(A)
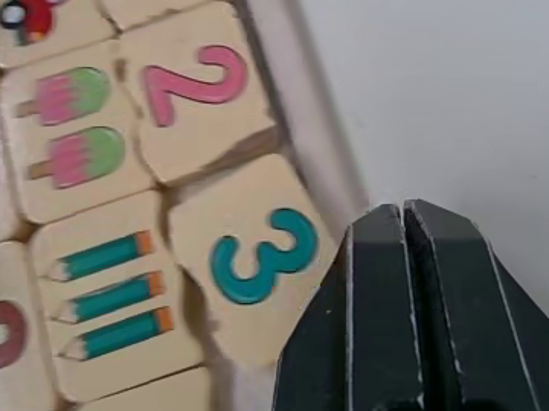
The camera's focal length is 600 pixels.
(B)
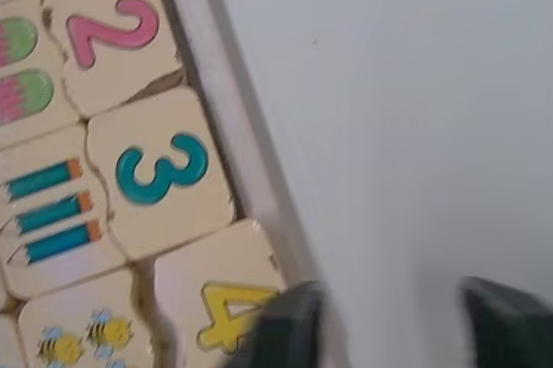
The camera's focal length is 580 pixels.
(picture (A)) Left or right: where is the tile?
Left
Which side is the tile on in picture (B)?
Left
